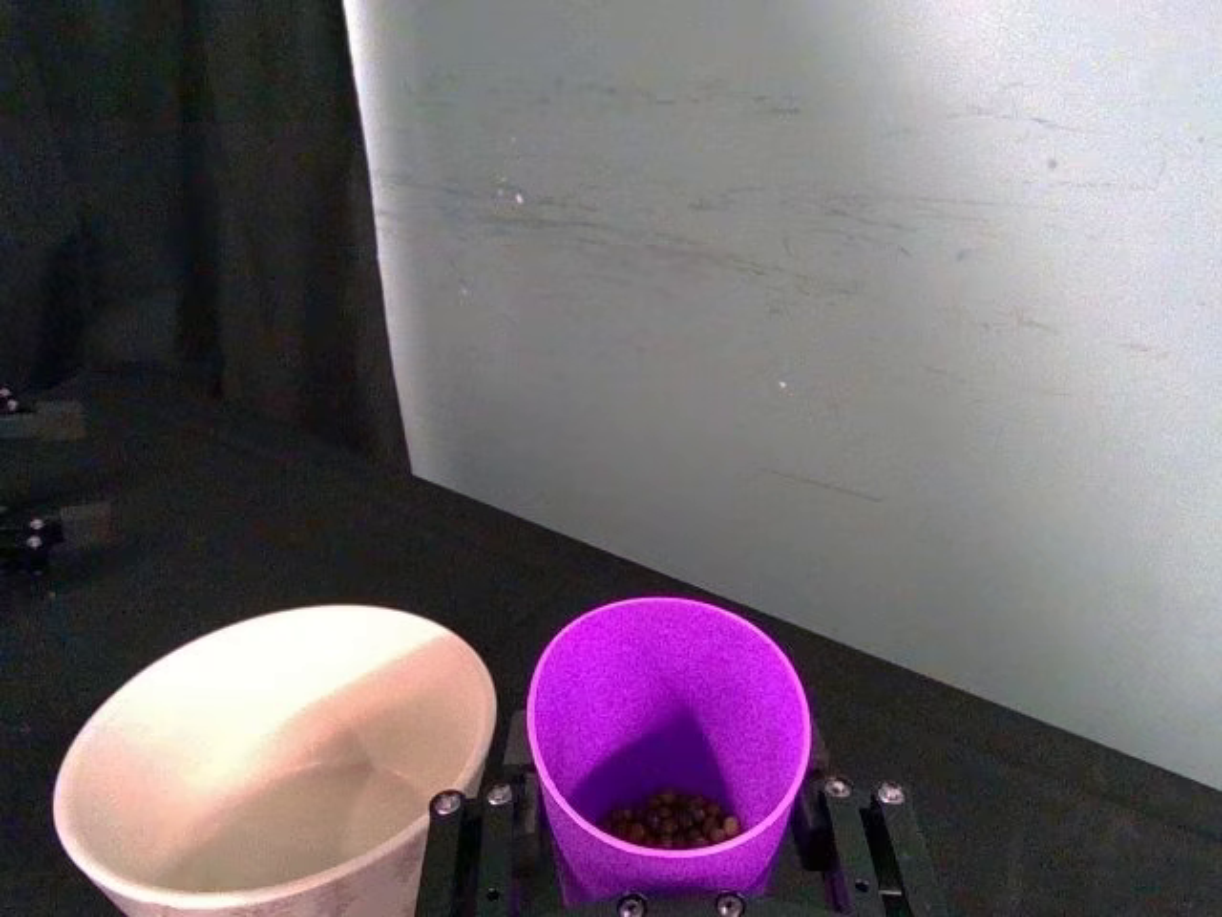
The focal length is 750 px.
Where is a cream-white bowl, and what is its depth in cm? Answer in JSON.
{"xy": [256, 778], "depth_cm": 29.6}
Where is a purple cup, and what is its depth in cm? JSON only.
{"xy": [655, 692], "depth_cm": 16.4}
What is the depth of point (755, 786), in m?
0.159
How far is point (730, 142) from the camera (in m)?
0.663
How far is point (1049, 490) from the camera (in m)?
0.610
